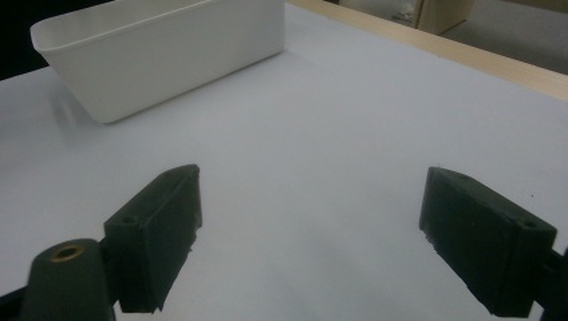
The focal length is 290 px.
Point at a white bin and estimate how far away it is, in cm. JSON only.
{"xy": [130, 50], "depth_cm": 29.1}
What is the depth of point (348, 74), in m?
0.357
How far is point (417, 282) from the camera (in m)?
0.184
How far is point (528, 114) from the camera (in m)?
0.277
